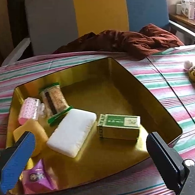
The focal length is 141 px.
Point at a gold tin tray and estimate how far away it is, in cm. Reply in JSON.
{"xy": [113, 92], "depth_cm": 34.5}
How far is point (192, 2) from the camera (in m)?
0.868
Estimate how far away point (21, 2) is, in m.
0.883
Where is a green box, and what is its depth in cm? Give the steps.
Pixel: (119, 126)
Endpoints: (97, 125), (140, 128)
Size in the image = √((140 - 97)² + (128 - 125)²) = 43 px
Actual size ≈ 7.0 cm
Depth = focal length × actual size / size in the image = 141 × 7.0 / 43 = 23.0 cm
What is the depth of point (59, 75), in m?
0.367
